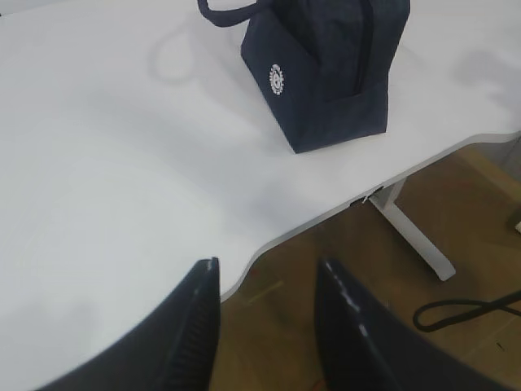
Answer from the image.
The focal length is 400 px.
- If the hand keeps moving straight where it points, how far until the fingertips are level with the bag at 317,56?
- About 0.323 m
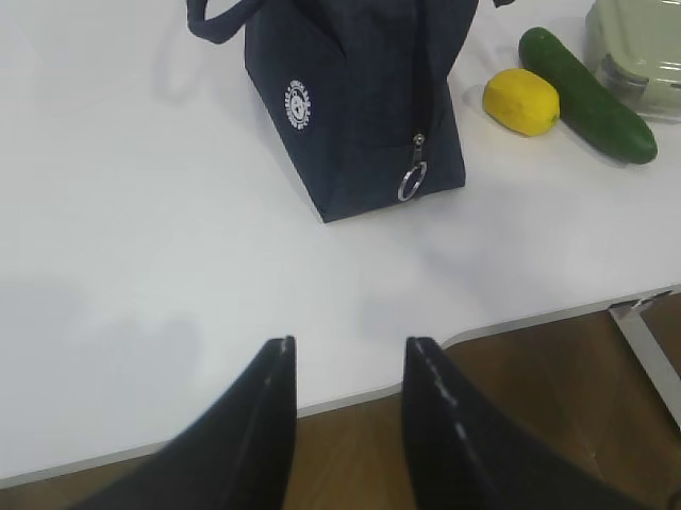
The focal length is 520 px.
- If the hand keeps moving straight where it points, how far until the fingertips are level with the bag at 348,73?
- About 0.221 m
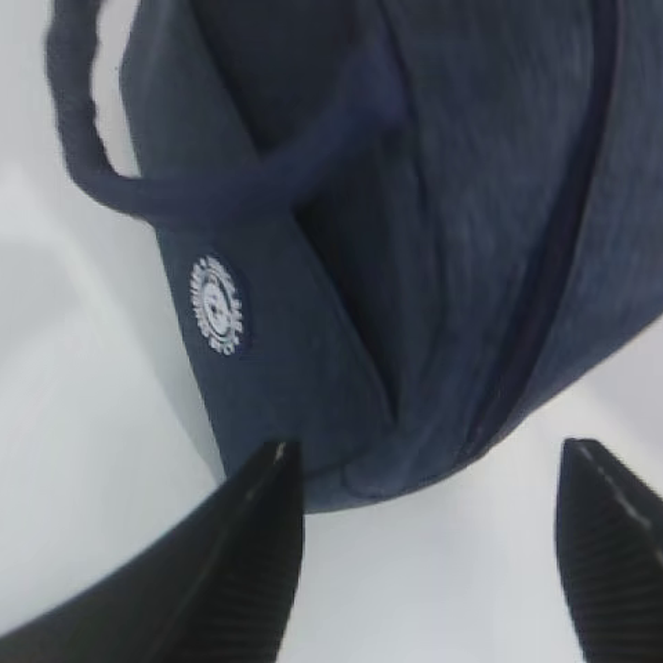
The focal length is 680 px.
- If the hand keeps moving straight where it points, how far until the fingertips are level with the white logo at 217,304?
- About 0.132 m
